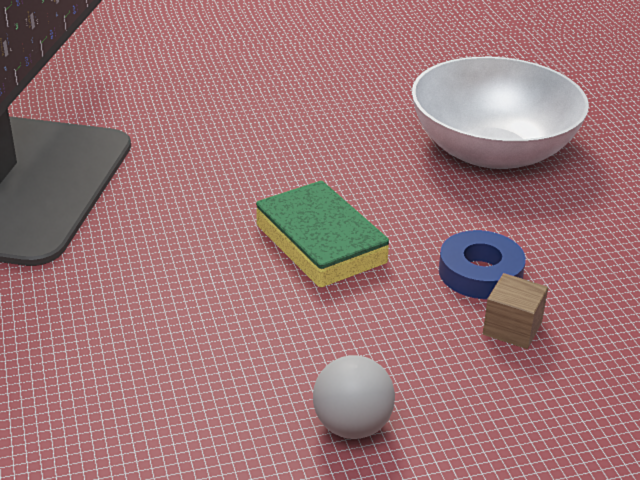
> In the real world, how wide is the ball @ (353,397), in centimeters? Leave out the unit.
5.5
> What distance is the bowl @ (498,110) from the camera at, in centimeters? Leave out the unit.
110.7
